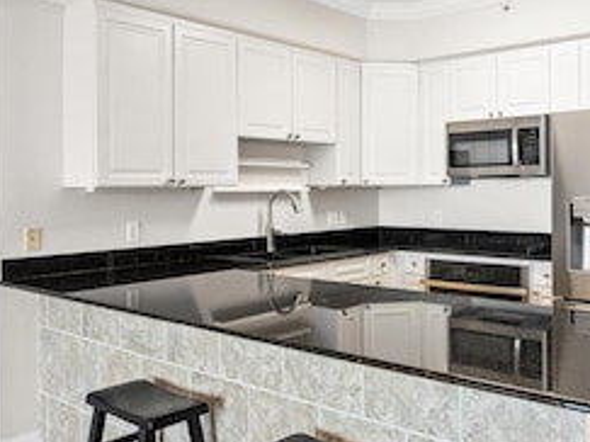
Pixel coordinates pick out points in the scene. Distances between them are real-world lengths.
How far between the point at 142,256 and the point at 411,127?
219 centimetres

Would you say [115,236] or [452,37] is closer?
[115,236]

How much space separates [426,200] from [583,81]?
163 centimetres

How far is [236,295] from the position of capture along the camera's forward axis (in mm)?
2872

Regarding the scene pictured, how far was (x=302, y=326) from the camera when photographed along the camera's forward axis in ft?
7.24

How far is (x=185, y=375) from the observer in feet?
8.68

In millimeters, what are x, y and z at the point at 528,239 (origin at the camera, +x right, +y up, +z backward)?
(1687, -124, -4717)

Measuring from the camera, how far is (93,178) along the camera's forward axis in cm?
352

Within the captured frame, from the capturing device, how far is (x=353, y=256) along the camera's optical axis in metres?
4.65

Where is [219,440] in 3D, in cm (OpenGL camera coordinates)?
(-26, -79, -253)

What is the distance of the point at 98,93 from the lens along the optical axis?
3.48 m

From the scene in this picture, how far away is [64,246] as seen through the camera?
146 inches

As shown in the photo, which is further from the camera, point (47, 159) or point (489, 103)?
point (489, 103)

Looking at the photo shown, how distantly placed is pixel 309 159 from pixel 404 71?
971mm

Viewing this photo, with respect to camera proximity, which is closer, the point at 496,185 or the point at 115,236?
the point at 115,236

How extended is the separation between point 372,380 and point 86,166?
2163 millimetres

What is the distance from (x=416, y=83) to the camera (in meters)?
4.98

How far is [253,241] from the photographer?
181 inches

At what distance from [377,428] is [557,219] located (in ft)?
7.97

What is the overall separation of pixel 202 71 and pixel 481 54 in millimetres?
1975

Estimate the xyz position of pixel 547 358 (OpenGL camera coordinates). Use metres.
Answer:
(0.67, -0.36, -1.73)
